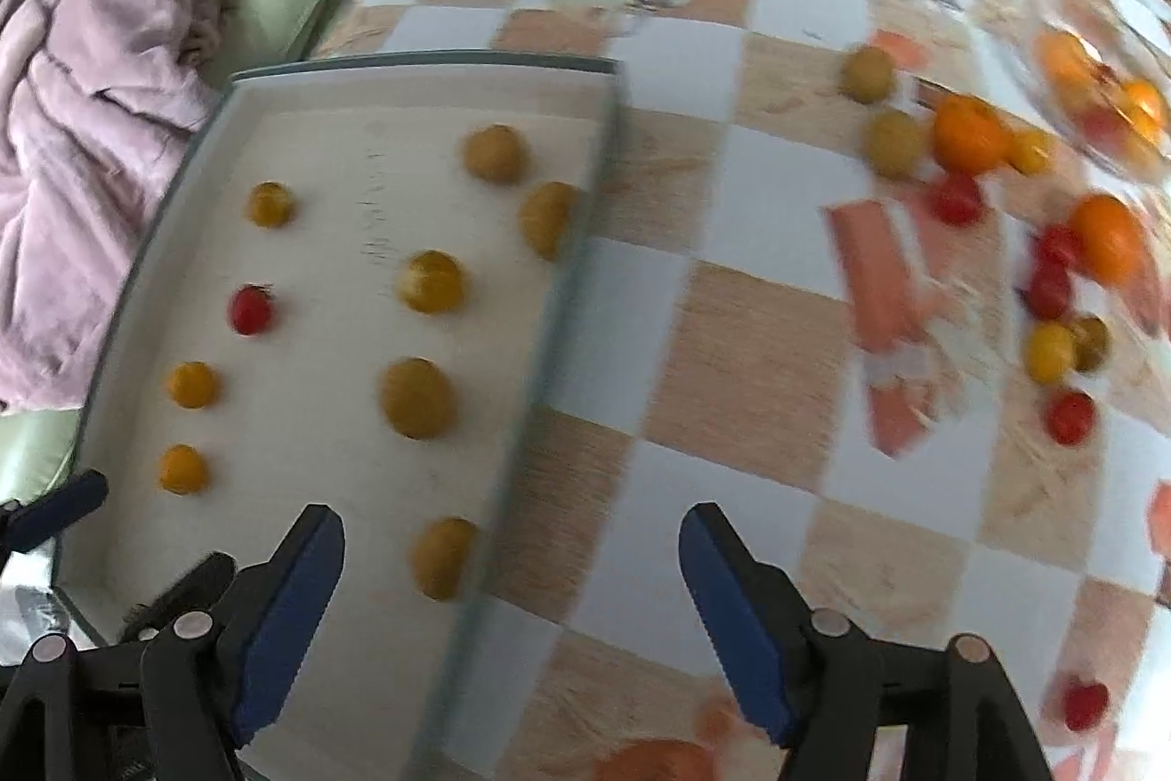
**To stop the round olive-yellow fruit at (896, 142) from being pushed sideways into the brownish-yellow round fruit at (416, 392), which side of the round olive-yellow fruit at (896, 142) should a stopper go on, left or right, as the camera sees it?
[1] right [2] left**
2

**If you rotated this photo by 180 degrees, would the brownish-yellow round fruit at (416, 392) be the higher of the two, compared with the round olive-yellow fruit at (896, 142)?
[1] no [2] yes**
2

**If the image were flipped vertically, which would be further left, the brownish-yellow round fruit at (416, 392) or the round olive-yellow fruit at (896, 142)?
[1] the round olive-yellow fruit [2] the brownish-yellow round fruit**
2

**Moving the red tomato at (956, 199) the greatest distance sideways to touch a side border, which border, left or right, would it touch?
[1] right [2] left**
2

